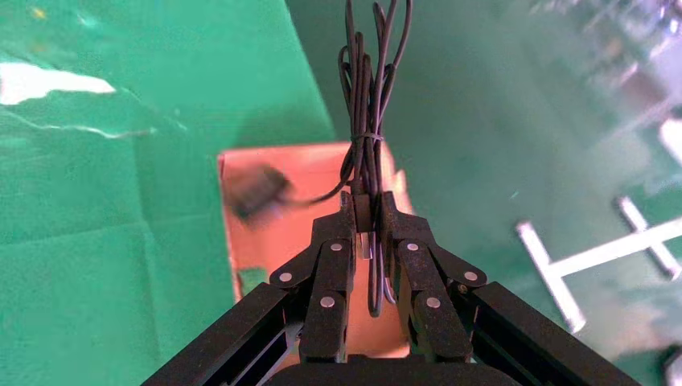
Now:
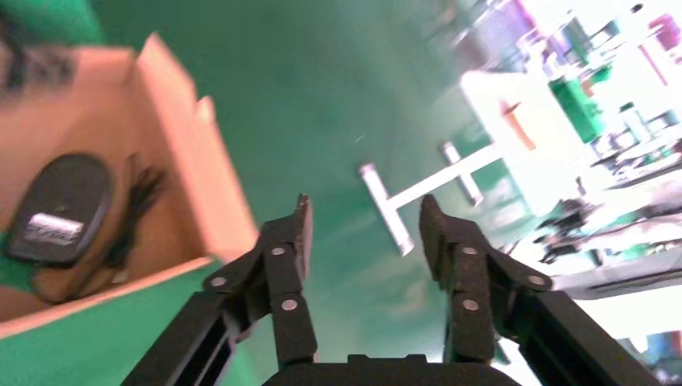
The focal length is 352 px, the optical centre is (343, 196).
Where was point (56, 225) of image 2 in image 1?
hidden
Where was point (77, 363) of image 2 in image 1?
out of view
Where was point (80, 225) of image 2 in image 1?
hidden
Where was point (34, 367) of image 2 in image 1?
out of view
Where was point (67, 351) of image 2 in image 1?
out of view
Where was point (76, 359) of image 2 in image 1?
out of view
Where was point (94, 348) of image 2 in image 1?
out of view
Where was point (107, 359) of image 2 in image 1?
out of view
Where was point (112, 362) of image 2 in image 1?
out of view
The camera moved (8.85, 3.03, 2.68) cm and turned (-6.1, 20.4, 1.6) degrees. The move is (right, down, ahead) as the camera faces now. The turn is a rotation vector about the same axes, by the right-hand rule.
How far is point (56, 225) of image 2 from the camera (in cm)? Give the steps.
Match in image 1: hidden, so can't triangulate
Estimated depth: about 31.3 cm
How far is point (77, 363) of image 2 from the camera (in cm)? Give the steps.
Match in image 1: out of view, so can't triangulate
Estimated depth: about 30.0 cm
